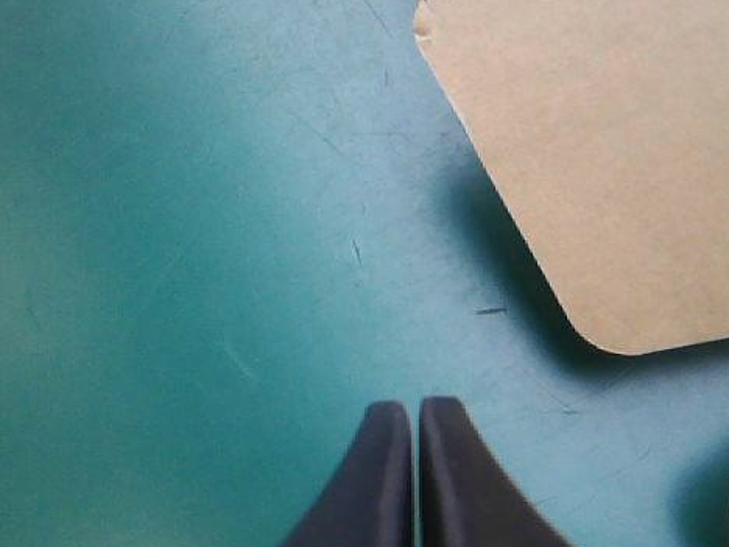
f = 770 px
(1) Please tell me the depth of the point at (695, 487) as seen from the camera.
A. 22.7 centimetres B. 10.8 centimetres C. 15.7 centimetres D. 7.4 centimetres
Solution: A.
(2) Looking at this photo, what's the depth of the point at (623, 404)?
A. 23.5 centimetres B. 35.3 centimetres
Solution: A.
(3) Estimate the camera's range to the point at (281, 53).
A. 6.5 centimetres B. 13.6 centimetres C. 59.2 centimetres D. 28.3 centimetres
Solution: D.
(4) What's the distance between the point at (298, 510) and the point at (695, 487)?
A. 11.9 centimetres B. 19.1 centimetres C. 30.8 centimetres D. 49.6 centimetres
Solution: A.
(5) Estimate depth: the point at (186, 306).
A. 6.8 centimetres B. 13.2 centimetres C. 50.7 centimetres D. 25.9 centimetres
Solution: D.
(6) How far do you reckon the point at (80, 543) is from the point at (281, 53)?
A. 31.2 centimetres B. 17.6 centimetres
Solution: B.
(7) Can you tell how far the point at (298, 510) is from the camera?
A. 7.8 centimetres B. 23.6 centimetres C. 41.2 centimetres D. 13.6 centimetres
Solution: B.
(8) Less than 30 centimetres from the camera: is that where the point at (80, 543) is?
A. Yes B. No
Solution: A.
